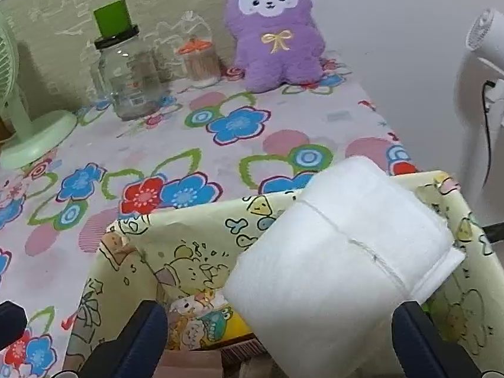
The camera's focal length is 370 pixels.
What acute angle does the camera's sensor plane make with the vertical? 38°
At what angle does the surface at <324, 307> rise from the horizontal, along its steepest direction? 38°
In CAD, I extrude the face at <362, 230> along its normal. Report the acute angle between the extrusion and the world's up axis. 17°
